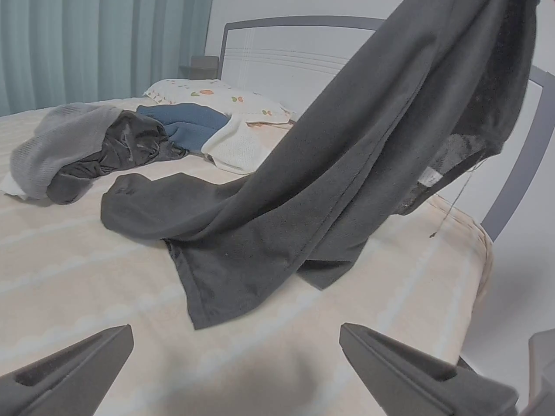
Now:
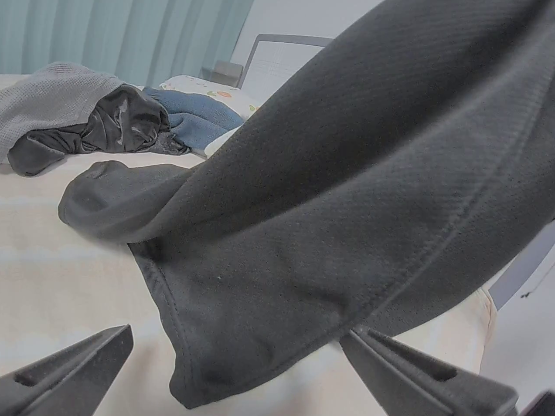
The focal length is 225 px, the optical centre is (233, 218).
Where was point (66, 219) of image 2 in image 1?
[112, 228]
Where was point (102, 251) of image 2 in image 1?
[145, 244]
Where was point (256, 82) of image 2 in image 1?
[233, 70]
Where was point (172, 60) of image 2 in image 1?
[150, 64]
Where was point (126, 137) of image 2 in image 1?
[134, 154]
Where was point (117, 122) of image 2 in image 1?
[124, 144]
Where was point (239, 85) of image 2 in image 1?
[218, 75]
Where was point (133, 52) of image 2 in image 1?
[111, 67]
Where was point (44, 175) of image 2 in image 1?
[79, 200]
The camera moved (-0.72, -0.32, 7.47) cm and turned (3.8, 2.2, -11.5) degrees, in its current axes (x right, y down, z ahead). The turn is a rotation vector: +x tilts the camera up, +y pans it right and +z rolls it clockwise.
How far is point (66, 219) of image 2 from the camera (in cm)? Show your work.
Same point in image 1: (112, 228)
Lens distortion: too large to triangulate
Depth by eye ≈ 17.7 cm
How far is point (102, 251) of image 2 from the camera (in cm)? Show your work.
Same point in image 1: (145, 244)
Lens distortion: too large to triangulate
Depth by eye ≈ 17.5 cm
